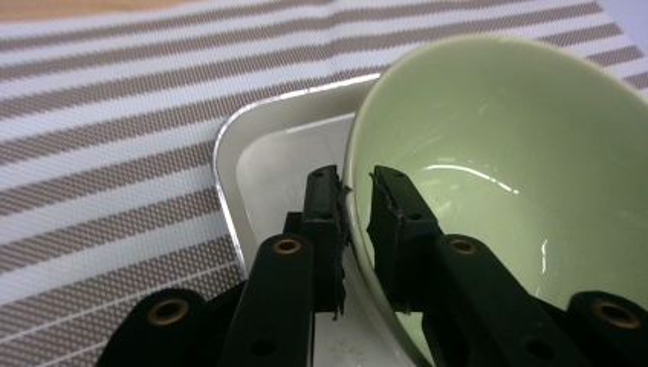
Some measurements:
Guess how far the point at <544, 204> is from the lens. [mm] 127 millimetres from the camera.
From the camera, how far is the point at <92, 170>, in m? Around 0.139 metres.
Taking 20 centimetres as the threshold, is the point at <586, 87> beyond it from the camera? no
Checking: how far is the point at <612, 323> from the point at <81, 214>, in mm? roughly 163 millimetres
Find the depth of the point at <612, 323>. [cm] The point at <612, 323> sits about 5.0 centimetres away.
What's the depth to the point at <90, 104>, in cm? About 15.1 centimetres from the camera.
